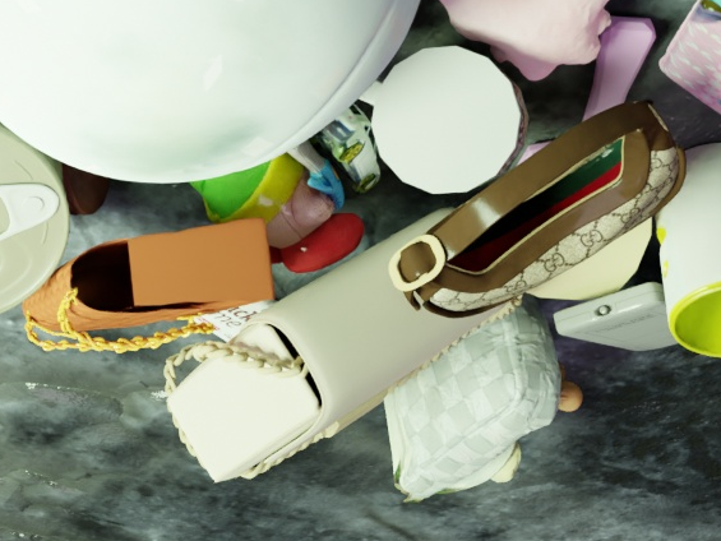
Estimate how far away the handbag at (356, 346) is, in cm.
74.6
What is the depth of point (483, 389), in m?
0.81
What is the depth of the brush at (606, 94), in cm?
71.5
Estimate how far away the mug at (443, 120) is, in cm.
63.6
